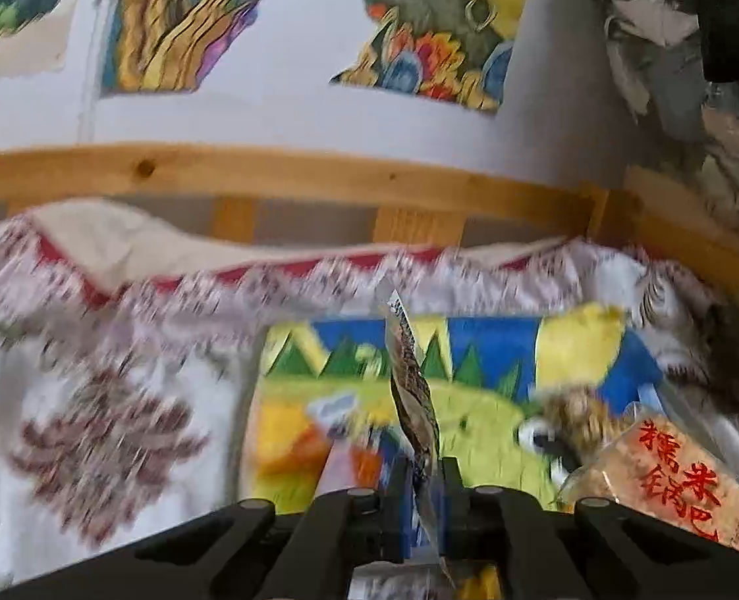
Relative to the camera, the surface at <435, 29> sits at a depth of 57 cm.
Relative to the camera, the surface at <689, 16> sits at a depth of 39 cm.
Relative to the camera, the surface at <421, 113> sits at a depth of 61 cm.
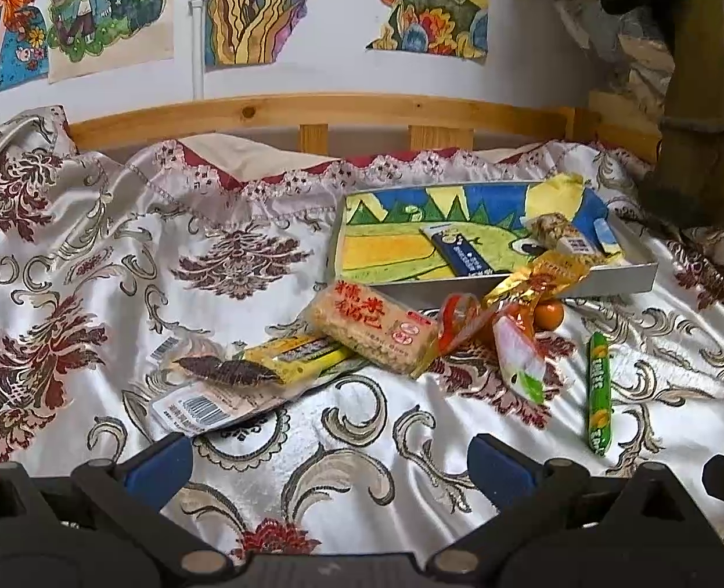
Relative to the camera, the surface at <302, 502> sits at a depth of 20 cm.
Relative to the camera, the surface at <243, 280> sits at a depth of 46 cm.
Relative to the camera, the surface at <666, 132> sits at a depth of 39 cm.
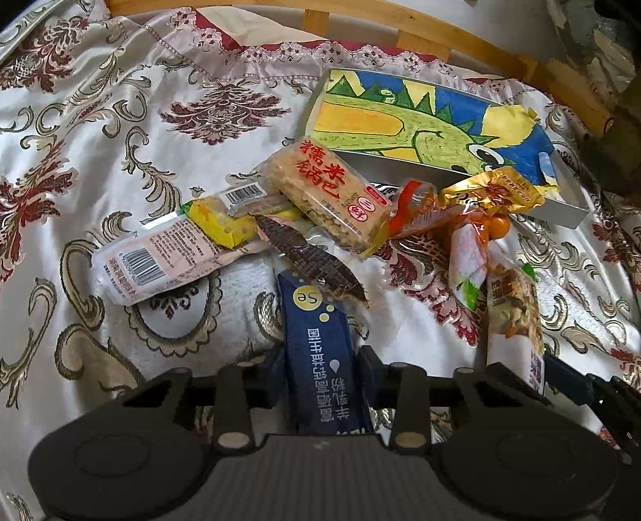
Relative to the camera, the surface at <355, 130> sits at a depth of 35 cm.
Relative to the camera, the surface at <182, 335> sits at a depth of 14 cm.
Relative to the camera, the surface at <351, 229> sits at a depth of 21 cm.
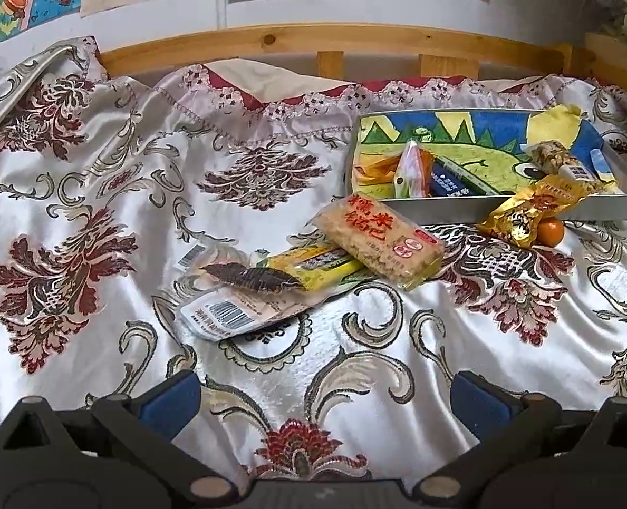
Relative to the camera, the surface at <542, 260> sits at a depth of 28 cm.
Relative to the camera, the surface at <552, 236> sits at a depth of 31 cm.
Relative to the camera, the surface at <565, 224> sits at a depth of 35 cm.
